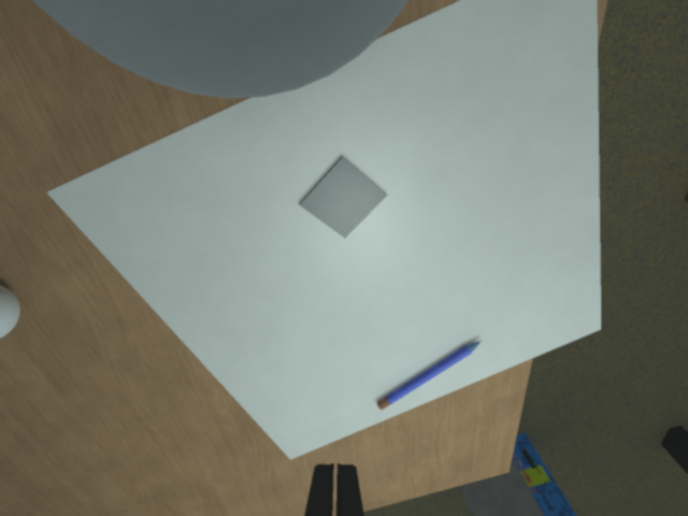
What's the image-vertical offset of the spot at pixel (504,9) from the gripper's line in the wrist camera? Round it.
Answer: It's 14 cm up.
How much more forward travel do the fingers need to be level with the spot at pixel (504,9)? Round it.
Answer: The spot at pixel (504,9): 23 cm.
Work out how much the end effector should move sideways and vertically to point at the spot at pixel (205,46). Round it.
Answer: I'd say 8 cm left and 11 cm up.
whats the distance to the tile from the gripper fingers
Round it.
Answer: 23 cm from the fingertips.
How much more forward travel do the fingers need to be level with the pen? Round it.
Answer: 29 cm.
